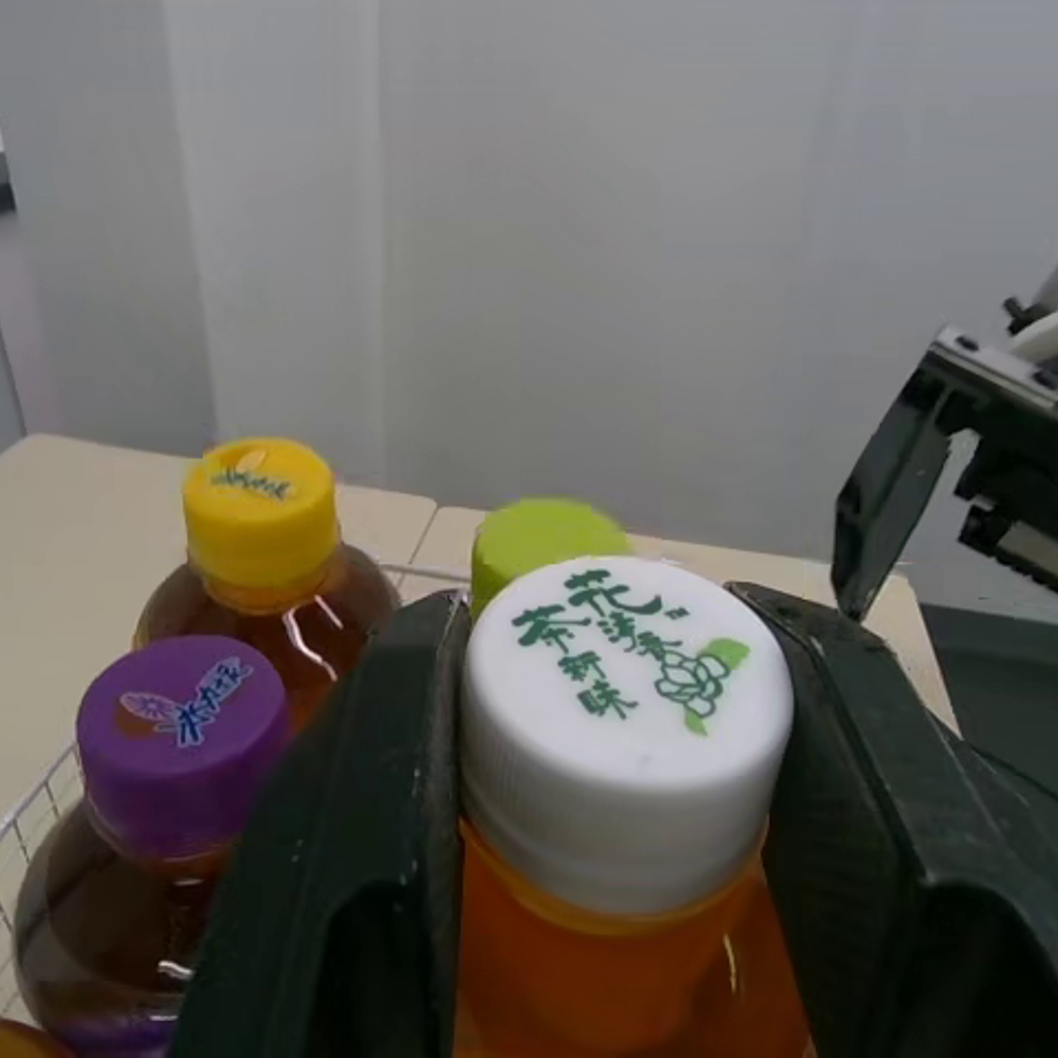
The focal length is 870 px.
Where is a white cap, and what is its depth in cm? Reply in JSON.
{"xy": [624, 695], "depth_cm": 7.7}
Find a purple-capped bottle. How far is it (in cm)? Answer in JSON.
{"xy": [184, 721], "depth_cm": 12.5}
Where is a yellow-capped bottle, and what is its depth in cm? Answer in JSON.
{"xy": [267, 578], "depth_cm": 16.6}
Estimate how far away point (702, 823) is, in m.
0.072
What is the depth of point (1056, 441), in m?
0.184
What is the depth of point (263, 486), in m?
0.166
